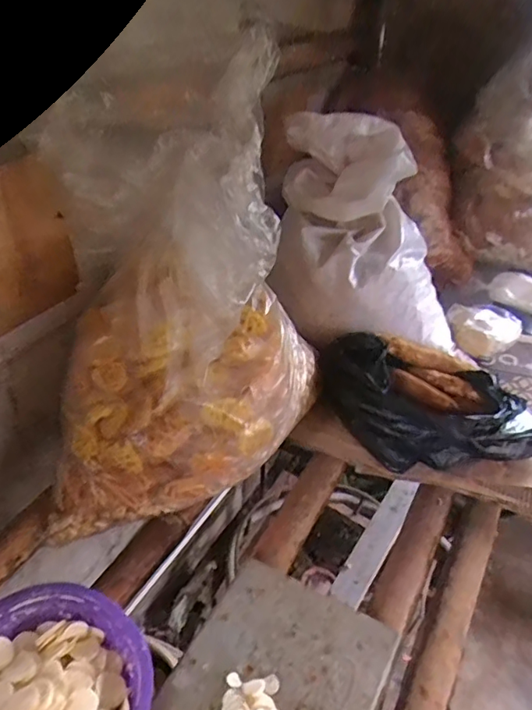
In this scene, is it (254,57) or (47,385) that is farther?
(47,385)

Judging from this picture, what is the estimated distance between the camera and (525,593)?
5.240 feet

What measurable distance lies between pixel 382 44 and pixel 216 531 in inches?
60.06

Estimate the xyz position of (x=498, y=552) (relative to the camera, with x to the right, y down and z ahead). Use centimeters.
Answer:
(74.2, 63.0, 170.2)

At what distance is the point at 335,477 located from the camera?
0.824 meters

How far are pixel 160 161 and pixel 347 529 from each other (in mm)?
1512

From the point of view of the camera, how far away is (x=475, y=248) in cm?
136.1

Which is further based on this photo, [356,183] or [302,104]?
[302,104]

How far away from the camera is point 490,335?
3.405 ft

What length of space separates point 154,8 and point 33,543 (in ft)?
2.573

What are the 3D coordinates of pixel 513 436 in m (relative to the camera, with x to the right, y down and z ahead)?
(0.364, 0.120, 0.784)

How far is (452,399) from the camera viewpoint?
0.867 m

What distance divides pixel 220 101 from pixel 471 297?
93.7 cm

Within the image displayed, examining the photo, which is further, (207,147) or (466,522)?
(466,522)

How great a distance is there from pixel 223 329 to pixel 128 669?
0.388 meters

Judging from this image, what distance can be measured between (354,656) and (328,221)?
71.1 centimetres

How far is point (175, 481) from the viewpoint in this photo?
720 mm

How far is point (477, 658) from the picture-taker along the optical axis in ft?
5.269

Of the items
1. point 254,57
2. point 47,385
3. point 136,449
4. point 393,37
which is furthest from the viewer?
point 393,37

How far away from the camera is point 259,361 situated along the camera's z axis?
2.267 ft

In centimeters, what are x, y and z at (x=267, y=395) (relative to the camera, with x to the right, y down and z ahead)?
(0.2, 5.1, 67.3)

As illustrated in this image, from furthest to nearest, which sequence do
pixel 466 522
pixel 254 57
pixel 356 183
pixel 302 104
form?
1. pixel 302 104
2. pixel 356 183
3. pixel 466 522
4. pixel 254 57

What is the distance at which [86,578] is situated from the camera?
111.8 cm
